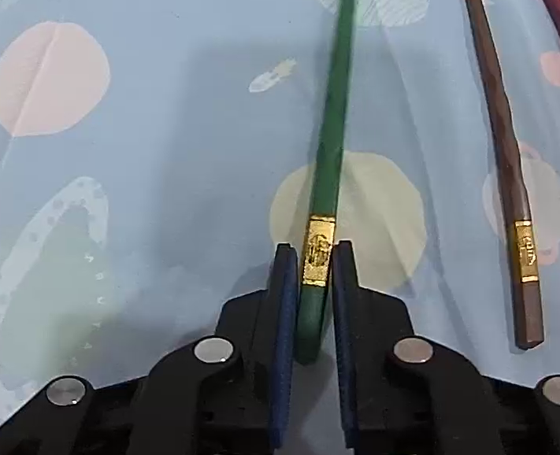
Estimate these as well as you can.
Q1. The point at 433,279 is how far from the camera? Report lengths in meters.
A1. It's 0.139 meters away.

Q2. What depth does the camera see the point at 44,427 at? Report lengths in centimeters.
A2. The depth is 6.6 centimeters.

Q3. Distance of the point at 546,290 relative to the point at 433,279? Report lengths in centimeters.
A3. Around 4.0 centimeters, point to point.

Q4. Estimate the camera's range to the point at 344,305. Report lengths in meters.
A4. 0.102 meters.

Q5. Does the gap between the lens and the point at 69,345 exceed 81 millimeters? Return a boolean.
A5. true

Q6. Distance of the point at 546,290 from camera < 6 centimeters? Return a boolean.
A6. false

